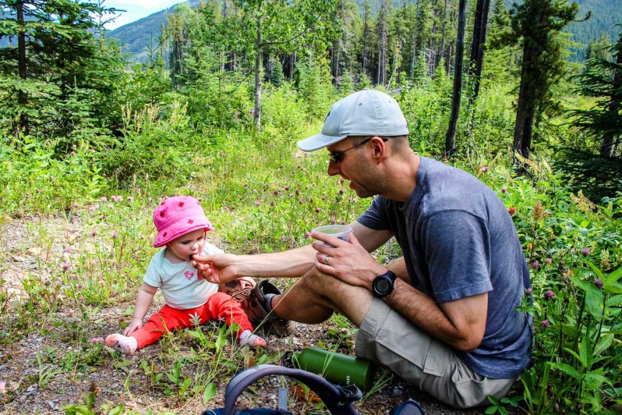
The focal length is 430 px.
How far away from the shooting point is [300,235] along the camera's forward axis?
3904mm

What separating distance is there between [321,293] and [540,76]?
11423mm

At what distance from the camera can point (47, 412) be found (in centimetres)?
193

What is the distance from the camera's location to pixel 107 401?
196 cm

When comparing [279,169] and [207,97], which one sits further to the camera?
[207,97]

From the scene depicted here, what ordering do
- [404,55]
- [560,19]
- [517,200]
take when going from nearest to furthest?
1. [517,200]
2. [560,19]
3. [404,55]

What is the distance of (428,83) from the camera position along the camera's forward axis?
21.5 metres

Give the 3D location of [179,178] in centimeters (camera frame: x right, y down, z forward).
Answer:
(-181, -39, 585)

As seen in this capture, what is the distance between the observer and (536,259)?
299 cm

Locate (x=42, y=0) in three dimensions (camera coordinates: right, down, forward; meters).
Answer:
(-3.57, -2.76, 5.67)

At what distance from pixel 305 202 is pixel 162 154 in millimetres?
2422

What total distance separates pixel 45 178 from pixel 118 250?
5.41 ft

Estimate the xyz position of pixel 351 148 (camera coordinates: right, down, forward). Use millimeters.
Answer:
(194, -283, 2045)

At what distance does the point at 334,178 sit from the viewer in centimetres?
560

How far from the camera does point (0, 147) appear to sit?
4.75m

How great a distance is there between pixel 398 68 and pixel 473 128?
60.2 meters

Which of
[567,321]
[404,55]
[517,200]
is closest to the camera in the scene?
[567,321]

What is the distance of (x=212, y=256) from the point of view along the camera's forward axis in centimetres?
246

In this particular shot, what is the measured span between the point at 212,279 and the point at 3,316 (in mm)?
1405

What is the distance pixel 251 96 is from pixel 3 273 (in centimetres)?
1277

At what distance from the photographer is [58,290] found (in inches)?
106

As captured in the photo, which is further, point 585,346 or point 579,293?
point 579,293

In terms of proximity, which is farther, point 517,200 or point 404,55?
point 404,55
